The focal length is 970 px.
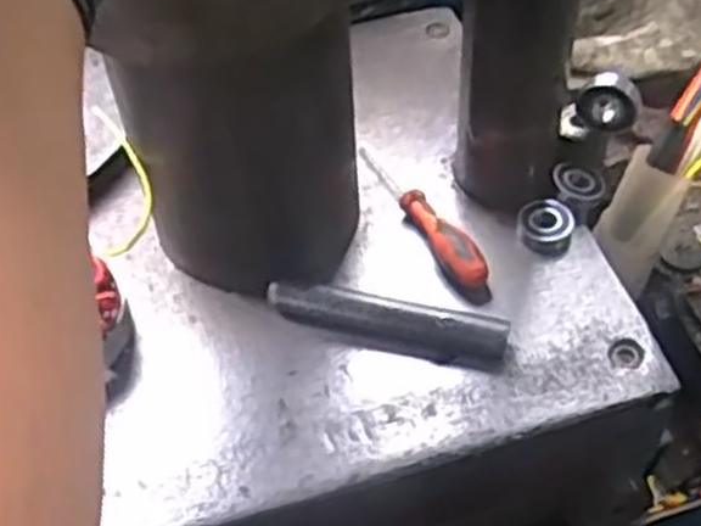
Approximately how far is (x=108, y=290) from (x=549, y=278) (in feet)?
0.861

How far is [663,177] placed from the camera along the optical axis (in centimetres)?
65.1

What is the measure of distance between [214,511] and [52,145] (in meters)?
0.265

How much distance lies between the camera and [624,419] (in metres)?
0.546

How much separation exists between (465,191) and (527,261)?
0.216 feet

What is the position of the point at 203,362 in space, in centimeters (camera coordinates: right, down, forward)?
(-8.6, 5.9, 56.8)

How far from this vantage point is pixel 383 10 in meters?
0.907

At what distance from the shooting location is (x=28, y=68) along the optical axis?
0.298 metres

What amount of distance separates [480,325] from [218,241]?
6.21 inches

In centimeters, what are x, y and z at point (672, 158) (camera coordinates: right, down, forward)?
(21.9, -7.0, 65.7)

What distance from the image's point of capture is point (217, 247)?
569 millimetres

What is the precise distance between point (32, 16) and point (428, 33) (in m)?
0.487

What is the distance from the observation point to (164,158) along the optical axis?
0.528 m

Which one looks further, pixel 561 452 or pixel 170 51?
pixel 561 452

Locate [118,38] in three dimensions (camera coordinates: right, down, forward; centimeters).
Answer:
(-10.1, -9.7, 43.2)

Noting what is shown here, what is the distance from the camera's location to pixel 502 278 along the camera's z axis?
1.958 ft

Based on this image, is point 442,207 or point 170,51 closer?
point 170,51

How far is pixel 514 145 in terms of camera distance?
0.604 metres

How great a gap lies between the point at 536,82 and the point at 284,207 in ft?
0.539

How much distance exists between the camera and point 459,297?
0.588 metres
